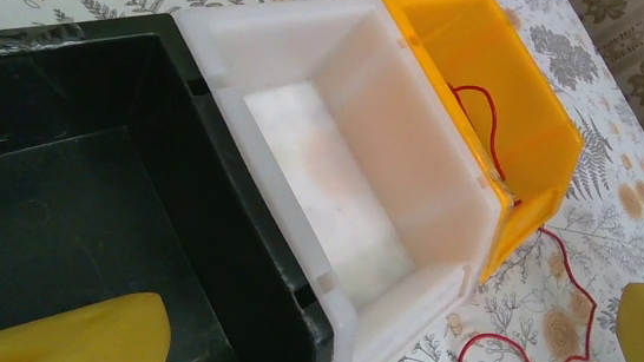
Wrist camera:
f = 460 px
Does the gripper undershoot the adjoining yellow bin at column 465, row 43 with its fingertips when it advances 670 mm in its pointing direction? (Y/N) N
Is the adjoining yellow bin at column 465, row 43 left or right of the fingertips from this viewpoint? right
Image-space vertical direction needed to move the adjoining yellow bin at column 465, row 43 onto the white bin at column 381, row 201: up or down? down
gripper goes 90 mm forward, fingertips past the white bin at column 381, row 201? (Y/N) N
